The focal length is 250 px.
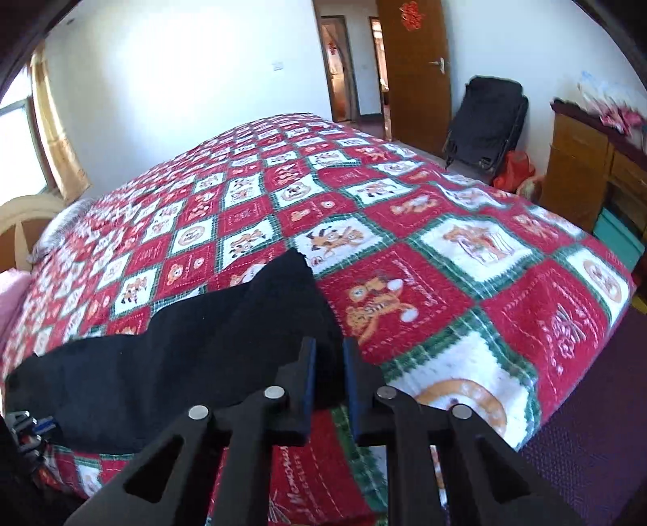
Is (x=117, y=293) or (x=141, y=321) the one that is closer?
(x=141, y=321)

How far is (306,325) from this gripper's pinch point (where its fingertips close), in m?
0.023

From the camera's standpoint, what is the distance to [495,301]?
0.120 meters

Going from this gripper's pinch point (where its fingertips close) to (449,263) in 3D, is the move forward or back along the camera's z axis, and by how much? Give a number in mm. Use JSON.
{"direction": "forward", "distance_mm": 27}

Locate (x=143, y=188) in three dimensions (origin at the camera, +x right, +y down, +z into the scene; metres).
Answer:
(-0.757, -0.374, 0.775)

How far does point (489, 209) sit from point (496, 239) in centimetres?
7.4

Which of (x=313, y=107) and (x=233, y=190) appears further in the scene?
(x=313, y=107)

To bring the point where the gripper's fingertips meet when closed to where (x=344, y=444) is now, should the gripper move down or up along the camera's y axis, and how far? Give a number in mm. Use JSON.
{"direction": "down", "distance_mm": 38}

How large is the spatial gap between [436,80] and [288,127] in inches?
70.25

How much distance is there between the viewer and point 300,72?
5.702 feet

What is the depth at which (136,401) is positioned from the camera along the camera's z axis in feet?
0.484

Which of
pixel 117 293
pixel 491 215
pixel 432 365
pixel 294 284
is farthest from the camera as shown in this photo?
pixel 117 293

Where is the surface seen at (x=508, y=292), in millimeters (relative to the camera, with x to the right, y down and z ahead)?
(111, 8, 122)

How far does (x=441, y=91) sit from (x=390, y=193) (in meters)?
2.217

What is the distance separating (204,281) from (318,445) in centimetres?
23.3

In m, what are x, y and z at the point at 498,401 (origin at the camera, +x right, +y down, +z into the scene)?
(0.078, 0.056, 0.082)

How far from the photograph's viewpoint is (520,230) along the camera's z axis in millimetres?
171

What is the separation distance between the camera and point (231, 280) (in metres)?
0.250

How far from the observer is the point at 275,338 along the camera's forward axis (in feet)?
0.480

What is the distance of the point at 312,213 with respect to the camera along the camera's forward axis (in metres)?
0.310

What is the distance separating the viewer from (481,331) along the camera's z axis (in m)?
0.110

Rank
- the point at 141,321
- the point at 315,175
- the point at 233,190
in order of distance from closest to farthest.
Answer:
the point at 141,321, the point at 315,175, the point at 233,190

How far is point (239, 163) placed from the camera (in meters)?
0.609

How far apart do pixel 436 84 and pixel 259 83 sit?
161.1 centimetres

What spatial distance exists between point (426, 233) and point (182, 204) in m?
0.525

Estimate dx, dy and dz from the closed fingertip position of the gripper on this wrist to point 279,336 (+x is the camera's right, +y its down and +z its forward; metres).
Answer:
(-0.029, -0.002, 0.018)

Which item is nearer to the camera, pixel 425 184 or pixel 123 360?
pixel 123 360
